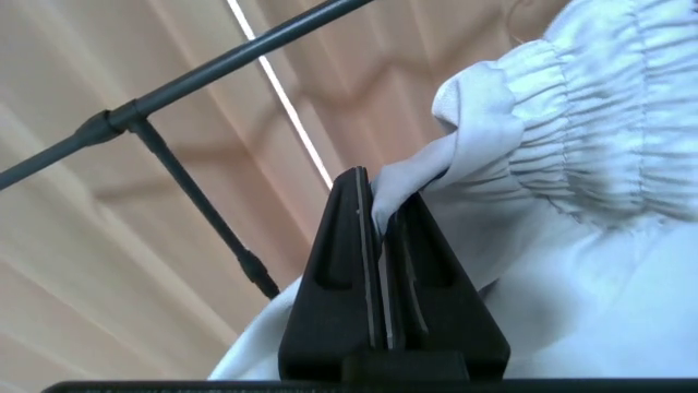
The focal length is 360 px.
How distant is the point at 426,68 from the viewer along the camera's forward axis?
0.664m

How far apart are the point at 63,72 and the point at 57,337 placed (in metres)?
0.671

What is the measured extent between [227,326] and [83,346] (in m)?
0.361

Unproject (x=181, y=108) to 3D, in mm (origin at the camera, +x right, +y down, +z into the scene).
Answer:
(-290, -156, 628)

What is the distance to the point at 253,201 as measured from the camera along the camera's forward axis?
0.762 meters

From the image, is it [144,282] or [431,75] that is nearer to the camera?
[431,75]

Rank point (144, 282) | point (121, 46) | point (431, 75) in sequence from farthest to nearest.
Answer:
point (144, 282) > point (431, 75) > point (121, 46)

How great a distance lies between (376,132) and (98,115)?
1.511ft

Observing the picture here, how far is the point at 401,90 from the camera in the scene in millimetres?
639

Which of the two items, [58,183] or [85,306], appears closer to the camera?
[58,183]

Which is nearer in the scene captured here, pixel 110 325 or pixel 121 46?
pixel 121 46

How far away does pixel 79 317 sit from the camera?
836 millimetres

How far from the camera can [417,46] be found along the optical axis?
2.091 feet

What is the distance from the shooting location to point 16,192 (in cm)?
66.0

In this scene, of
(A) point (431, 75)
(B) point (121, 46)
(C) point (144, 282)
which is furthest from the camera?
(C) point (144, 282)

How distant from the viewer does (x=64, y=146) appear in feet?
1.491

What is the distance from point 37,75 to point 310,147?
0.440 m

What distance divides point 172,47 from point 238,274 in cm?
52.2

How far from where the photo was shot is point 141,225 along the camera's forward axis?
71.3cm

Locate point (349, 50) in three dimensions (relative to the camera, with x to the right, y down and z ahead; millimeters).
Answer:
(6, -254, 619)

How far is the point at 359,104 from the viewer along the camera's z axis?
683 millimetres

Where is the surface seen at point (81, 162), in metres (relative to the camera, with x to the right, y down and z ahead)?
(-0.467, -0.062, 0.624)

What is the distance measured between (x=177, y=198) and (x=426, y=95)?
542mm
